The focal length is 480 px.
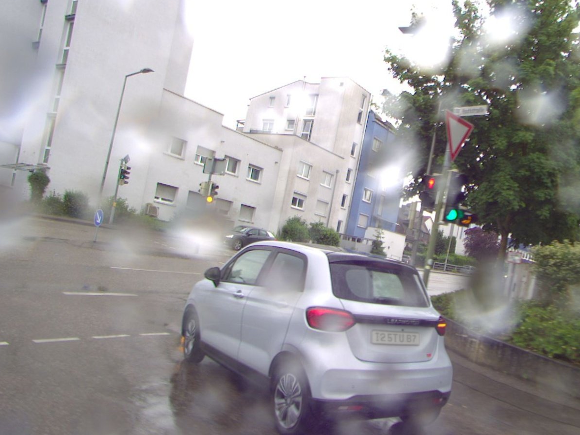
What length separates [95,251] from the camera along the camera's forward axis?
55.8 feet

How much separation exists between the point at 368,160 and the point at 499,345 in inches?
1781

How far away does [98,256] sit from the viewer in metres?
15.9

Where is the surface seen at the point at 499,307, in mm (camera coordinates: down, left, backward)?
(1607, -3890, -8403)

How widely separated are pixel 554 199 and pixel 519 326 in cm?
611

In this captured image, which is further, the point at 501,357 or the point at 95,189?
the point at 95,189

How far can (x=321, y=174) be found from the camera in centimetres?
4589

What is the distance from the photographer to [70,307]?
8376mm

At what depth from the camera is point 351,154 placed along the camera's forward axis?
51159 millimetres

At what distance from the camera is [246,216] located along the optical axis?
1622 inches

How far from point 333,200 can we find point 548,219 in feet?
115

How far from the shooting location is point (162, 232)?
31141 mm

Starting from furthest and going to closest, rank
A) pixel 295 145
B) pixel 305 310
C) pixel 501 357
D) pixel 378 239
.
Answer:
pixel 378 239 > pixel 295 145 > pixel 501 357 > pixel 305 310

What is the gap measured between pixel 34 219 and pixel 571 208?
77.0ft

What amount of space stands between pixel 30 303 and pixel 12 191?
2678 centimetres

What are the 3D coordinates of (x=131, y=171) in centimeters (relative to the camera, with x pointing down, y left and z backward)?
(-277, 997, -3238)

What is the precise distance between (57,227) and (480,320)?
796 inches

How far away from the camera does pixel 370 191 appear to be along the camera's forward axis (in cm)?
5278

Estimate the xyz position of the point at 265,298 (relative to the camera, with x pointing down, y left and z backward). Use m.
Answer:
(0.72, 0.22, -4.44)

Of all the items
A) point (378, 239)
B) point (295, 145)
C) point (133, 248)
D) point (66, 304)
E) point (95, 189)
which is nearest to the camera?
point (66, 304)

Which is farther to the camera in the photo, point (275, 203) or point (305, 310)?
point (275, 203)

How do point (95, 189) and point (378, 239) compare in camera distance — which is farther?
point (378, 239)

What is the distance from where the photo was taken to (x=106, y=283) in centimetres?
1165
